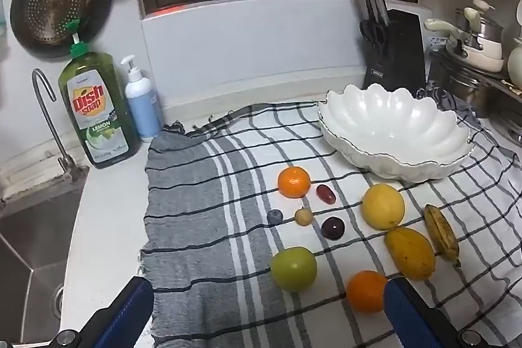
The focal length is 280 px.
**Which one's further back, the checked cloth at pixel (226,322) or the lemon at pixel (383,206)?
a) the checked cloth b) the lemon**
b)

**Quick one: depth of the green apple at pixel (294,268)?
a) 0.558 meters b) 2.383 meters c) 1.153 meters d) 0.270 meters**
d)

**Next, the distance between the pump bottle at pixel (140,103) and the mandarin at pixel (294,181).
a) 0.340 meters b) 0.705 meters**
a)

**narrower than 0.09 meters, the green apple at pixel (294,268)?
a) No b) Yes**
b)

**ok so the mango at pixel (409,253) and the pump bottle at pixel (140,103), which one is further away from the camera in this shot
a) the mango b) the pump bottle**
b)

**From where this photo was taken, how far away is the banana at pixel (443,234)?
a) 0.152 meters b) 0.299 meters c) 0.078 meters d) 0.588 meters**
b)

